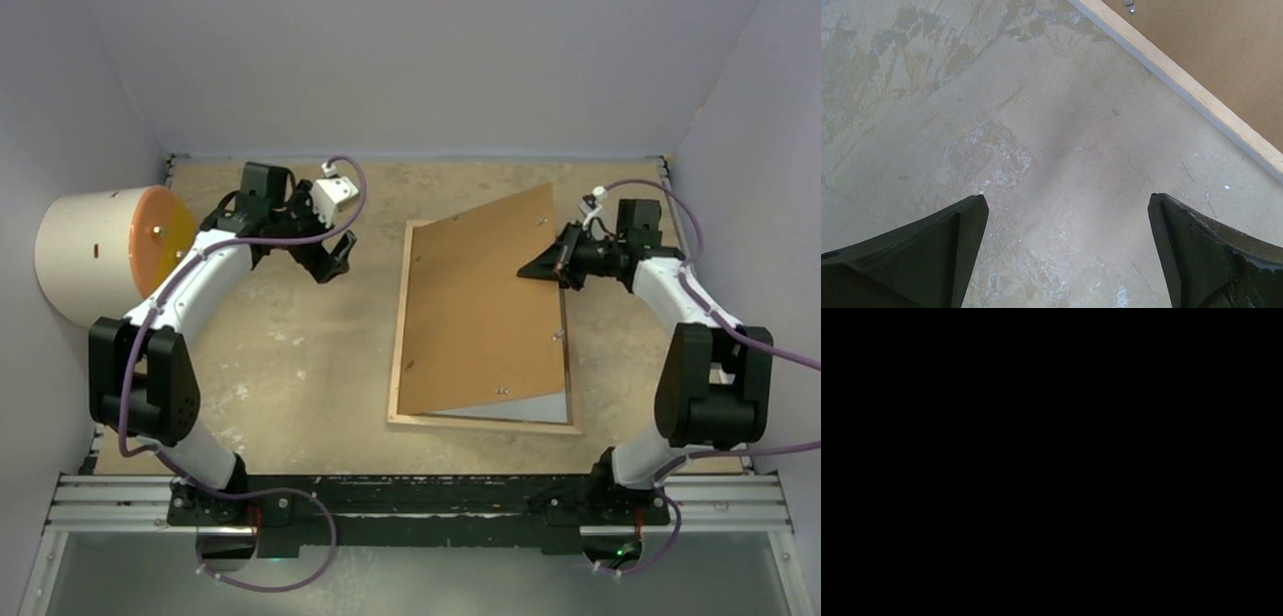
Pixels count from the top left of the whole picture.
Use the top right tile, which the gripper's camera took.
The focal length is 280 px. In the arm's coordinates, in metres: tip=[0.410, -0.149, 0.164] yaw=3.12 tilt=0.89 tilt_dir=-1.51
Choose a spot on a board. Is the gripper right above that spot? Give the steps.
Board: pixel (1247, 52)
Going straight down, the gripper lands at: (1088, 184)
Offset right in the picture ≈ 0.160 m
Offset up in the picture ≈ 0.134 m
Picture right, in the arm's axes = (cos(yaw), sin(yaw)) = (cos(3.12), sin(3.12)) = (-1.000, 0.022)
Picture up, in the arm's axes = (-sin(yaw), cos(yaw)) = (-0.022, -1.000)
Move = offset right × picture right + offset up × picture up = 0.160 × (-1.000, 0.022) + 0.134 × (-0.022, -1.000) = (-0.163, -0.130) m
Goal = tip + move = (0.410, -0.149) + (-0.163, -0.130) = (0.247, -0.279) m
Length of the move = √((-0.163)² + (-0.130)²) = 0.208 m
Lined up (within 0.02 m)? 0.208 ≥ 0.02, so no
